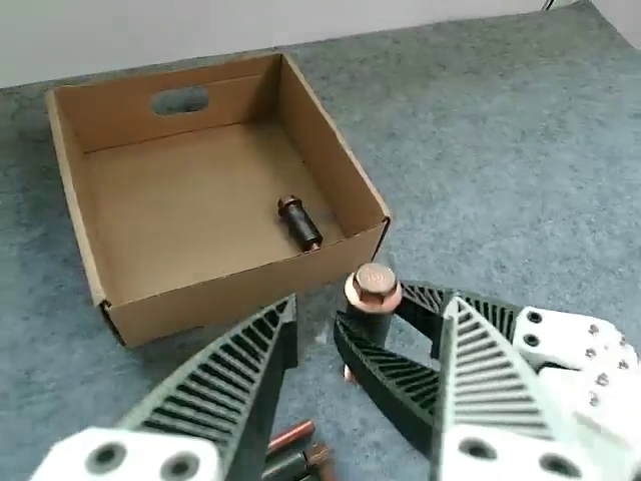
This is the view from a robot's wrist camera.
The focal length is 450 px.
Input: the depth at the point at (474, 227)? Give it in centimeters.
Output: about 39.0 cm
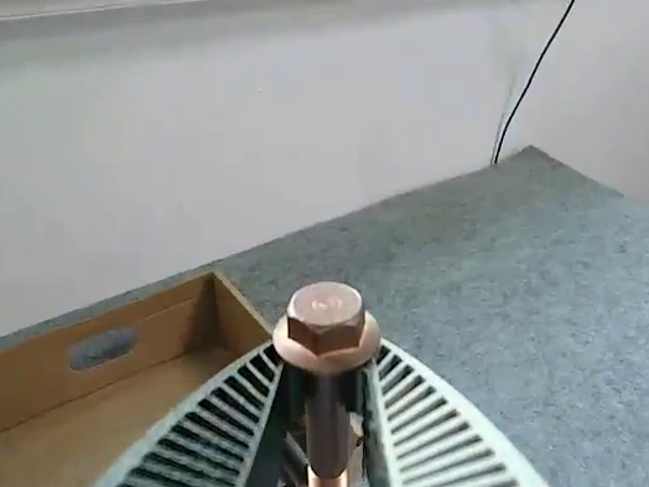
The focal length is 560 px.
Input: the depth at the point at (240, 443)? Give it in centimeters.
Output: about 9.4 cm
